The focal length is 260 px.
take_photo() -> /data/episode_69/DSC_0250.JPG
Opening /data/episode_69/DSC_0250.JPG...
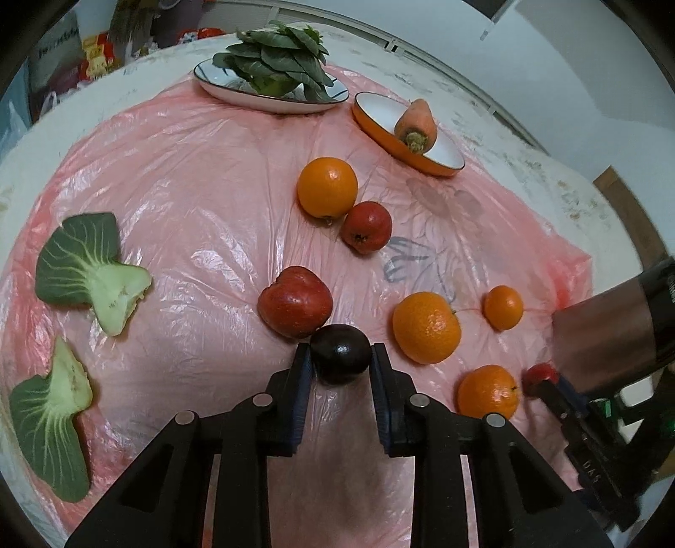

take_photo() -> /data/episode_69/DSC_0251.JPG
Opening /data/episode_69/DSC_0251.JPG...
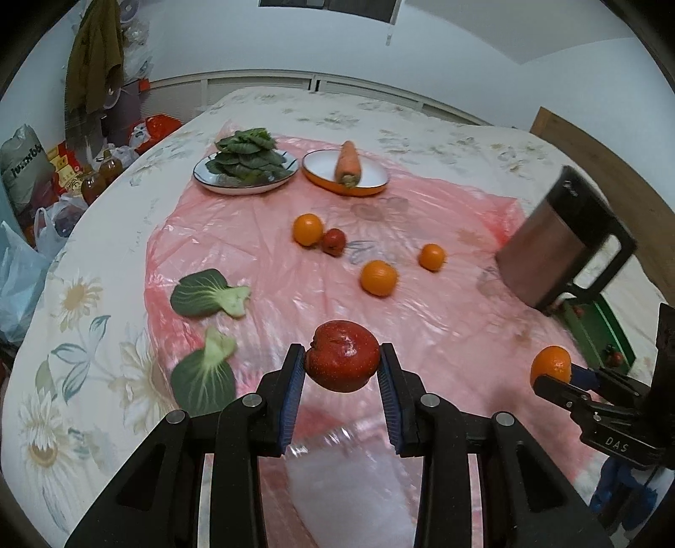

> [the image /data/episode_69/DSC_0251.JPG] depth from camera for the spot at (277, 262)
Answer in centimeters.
28.8 cm
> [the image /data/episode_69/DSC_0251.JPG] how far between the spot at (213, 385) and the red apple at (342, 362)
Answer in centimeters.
14.3 cm
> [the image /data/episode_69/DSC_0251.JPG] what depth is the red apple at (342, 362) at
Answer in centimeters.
10.2 cm
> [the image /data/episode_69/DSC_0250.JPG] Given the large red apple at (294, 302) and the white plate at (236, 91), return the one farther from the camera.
The white plate
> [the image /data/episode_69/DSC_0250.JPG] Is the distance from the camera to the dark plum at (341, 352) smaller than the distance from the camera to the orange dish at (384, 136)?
Yes
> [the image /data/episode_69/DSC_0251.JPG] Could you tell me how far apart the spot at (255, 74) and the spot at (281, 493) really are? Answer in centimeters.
206.3 cm
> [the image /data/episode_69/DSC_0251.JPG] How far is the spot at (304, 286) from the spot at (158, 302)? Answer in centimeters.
15.8 cm
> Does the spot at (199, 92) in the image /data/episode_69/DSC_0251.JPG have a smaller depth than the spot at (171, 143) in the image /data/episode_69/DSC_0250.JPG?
No
